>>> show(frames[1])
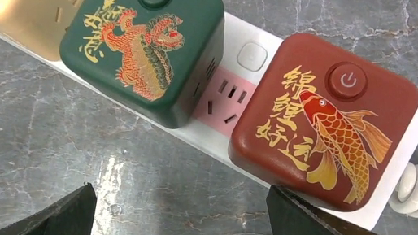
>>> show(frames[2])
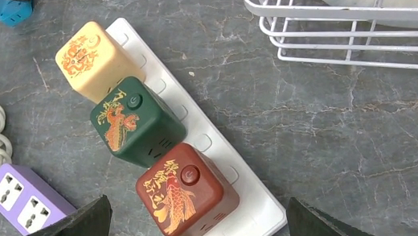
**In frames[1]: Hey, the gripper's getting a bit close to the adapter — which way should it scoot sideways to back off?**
right

